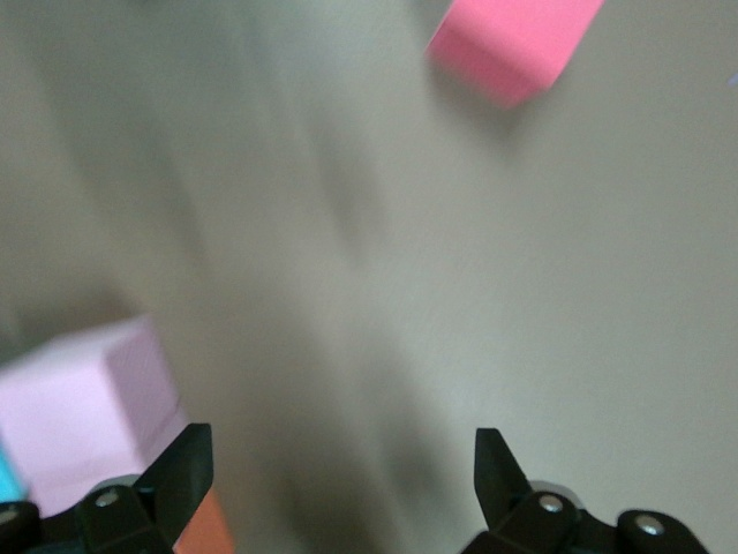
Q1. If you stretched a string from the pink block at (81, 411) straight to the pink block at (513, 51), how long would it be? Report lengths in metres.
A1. 0.277 meters

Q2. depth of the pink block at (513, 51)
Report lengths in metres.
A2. 0.204 meters

